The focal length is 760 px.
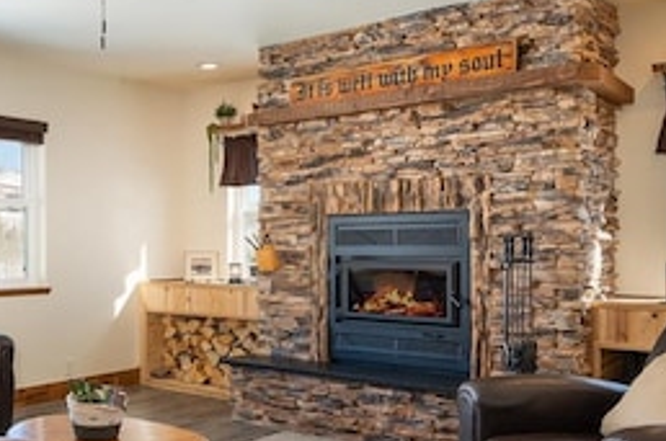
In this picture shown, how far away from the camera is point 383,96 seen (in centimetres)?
493

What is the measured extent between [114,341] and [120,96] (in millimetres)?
2058

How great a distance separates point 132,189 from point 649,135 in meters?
3.69

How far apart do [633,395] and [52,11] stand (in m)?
3.57

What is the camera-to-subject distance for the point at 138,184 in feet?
20.8

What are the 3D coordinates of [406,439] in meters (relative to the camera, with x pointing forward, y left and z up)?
(4.56, -0.39, -1.28)

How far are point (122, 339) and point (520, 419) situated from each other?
3975 millimetres

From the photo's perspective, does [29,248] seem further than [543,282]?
Yes

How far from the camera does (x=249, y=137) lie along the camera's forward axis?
6263 millimetres

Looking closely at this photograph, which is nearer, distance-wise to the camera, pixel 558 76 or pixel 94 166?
pixel 558 76

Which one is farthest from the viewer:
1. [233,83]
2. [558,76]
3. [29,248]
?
[233,83]

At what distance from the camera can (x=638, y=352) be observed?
4.64 m

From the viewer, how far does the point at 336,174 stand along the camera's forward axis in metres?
5.20

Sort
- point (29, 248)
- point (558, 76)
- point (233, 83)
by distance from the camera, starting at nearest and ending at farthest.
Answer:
point (558, 76) → point (29, 248) → point (233, 83)

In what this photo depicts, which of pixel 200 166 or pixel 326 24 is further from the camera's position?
pixel 200 166

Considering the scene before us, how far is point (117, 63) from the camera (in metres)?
5.68

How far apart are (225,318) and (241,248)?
0.71m

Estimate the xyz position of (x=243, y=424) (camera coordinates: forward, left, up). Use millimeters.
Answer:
(4974, 600, -1351)

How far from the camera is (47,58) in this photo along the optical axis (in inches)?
214

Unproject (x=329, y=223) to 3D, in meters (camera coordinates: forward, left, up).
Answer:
(5.25, 0.06, -0.02)

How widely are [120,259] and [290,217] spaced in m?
1.67

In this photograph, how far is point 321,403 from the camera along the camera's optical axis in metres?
4.83

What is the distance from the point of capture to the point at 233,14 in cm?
470
